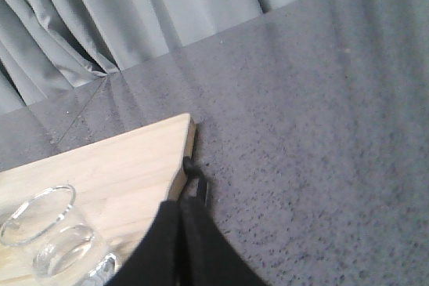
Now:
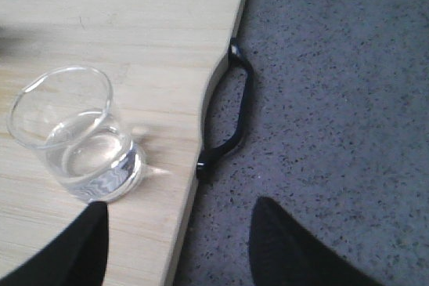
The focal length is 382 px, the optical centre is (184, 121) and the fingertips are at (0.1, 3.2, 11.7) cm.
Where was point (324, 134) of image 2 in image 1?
[268, 204]
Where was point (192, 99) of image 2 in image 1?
[156, 205]
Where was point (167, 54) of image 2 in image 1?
[135, 182]
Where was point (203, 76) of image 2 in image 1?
[163, 188]
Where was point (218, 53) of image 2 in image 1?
[174, 169]
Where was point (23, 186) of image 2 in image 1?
out of view
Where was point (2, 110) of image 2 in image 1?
[3, 264]
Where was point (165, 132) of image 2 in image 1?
[136, 236]
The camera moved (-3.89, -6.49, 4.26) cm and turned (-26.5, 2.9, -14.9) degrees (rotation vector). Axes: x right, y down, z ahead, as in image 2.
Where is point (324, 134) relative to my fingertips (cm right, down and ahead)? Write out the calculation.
Same point in image 1: (268, 204)
Lens distortion: small
With the camera's turn undone = (268, 204) rotated by (26.5, -2.9, 14.9) degrees = (247, 43)
Parallax in y = 43 - 134 = -91 px
Pixels from centre = 43 - 121 = -78 px
Depth = (focal length * move down - pixels from centre * move ahead) / parallax = (382 * (-6.49) - (-78) * 4.26) / (-91) = (-2479.18 - (-332.28)) / (-91) = -2146.9 / (-91) = 23.6 cm
Right of the camera = (x - centre x) * depth / focal length = (324 - 184) * 23.6 / 382 = 8.6 cm
Down from the camera = (y - centre y) * depth / focal length = (134 - 121) * 23.6 / 382 = 0.8 cm
Offset = (right, down, depth) - fingertips = (8.6, 0.8, 23.6) - (0.1, 3.2, 11.7) = (8.5, -2.4, 11.9) cm
Between the fingers? no
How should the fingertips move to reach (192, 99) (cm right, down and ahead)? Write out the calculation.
Same point in image 1: (156, 205)
Lens distortion: small
With the camera's turn undone = (156, 205) rotated by (26.5, -2.9, 14.9) degrees = (138, 14)
Parallax in y = 14 - 99 = -85 px
Pixels from centre = 14 - 121 = -107 px
Depth = (focal length * move down - pixels from centre * move ahead) / parallax = (382 * (-6.49) - (-107) * 4.26) / (-85) = (-2479.18 - (-455.82)) / (-85) = -2023.36 / (-85) = 23.8 cm
Right of the camera = (x - centre x) * depth / focal length = (192 - 184) * 23.8 / 382 = 0.5 cm
Down from the camera = (y - centre y) * depth / focal length = (99 - 121) * 23.8 / 382 = -1.4 cm
Offset = (right, down, depth) - fingertips = (0.5, -1.4, 23.8) - (0.1, 3.2, 11.7) = (0.4, -4.6, 12.1) cm
Between the fingers? no
